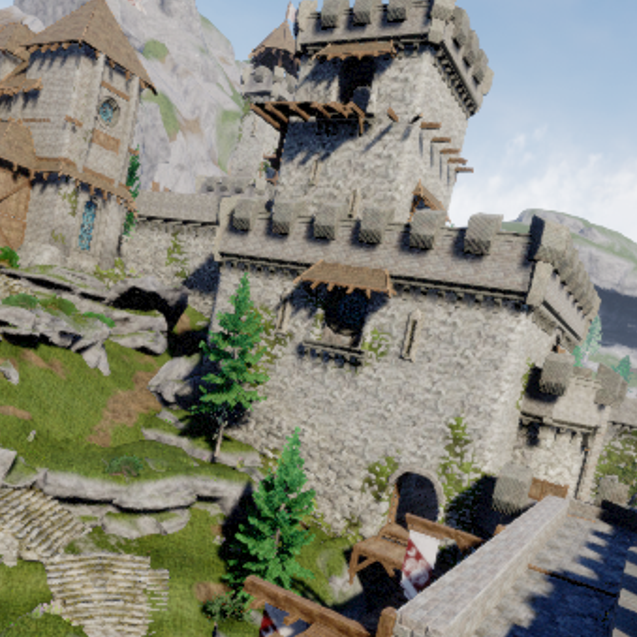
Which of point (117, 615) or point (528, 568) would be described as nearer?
point (528, 568)

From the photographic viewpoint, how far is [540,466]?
33.5m

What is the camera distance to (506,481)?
1095 inches

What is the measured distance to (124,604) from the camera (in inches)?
918

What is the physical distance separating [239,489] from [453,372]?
1281cm

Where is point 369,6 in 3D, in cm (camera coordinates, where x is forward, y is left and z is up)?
(4273, -326, 2011)

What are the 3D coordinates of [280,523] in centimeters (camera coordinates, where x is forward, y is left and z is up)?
(2591, 170, -922)

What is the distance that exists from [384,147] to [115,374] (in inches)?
918

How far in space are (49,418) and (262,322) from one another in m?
13.6

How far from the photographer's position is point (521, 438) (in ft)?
112

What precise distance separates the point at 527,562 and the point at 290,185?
108 feet

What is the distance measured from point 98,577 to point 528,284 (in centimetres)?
2403

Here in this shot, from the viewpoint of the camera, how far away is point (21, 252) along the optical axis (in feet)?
146

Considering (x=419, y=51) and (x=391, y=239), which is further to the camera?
(x=419, y=51)

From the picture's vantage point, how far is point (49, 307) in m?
40.2

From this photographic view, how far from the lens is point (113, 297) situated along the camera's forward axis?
45.3 meters

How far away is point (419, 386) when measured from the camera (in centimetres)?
3243

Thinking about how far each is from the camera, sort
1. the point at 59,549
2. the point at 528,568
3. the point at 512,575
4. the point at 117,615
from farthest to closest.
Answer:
the point at 59,549, the point at 117,615, the point at 528,568, the point at 512,575

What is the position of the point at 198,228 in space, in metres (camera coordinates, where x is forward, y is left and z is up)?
(58.85, 11.56, 8.29)

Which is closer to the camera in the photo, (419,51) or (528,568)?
(528,568)

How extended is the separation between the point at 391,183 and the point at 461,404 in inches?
660

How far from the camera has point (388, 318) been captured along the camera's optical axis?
111 ft

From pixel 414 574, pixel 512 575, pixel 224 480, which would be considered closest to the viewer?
pixel 512 575
